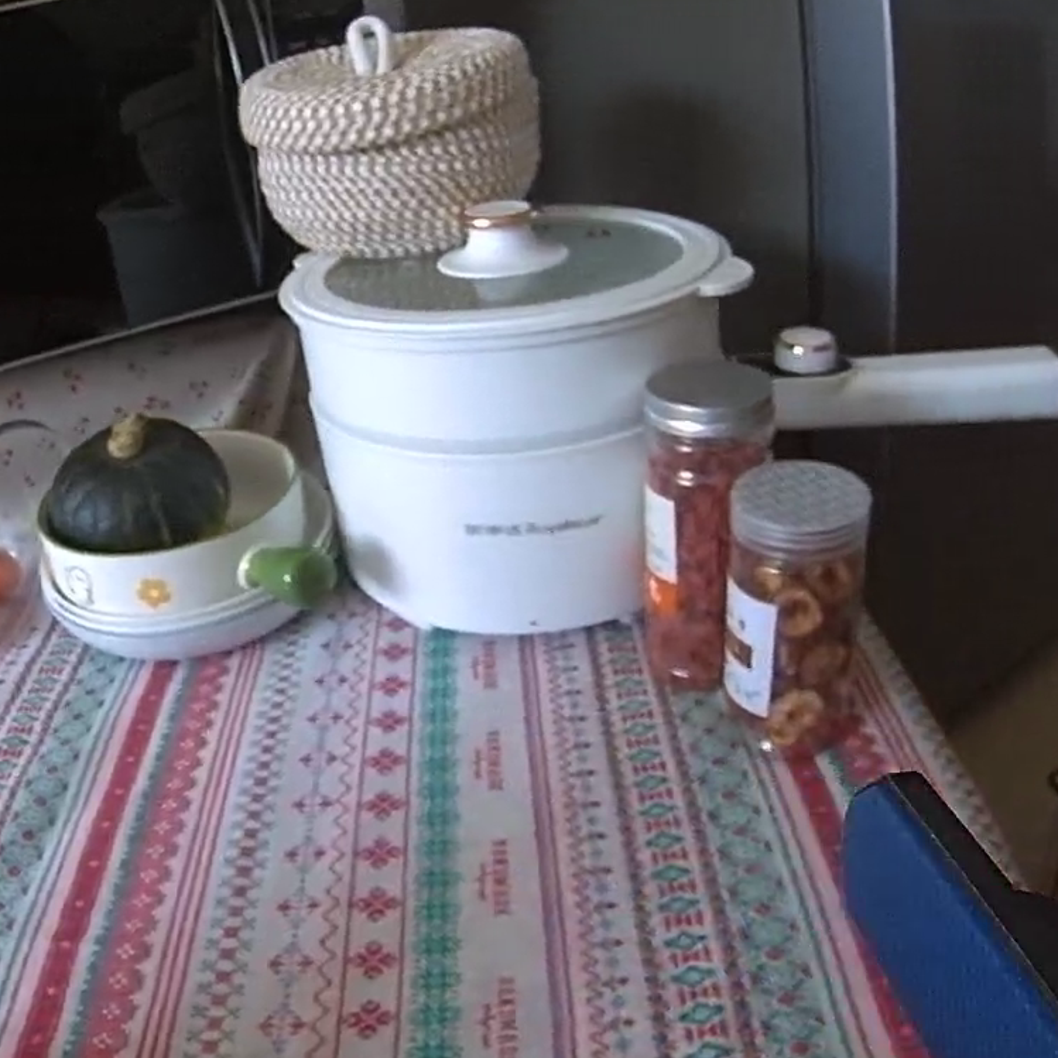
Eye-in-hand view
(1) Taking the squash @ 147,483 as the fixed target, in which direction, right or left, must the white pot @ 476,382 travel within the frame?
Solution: left
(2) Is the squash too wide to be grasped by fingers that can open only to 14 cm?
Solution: no
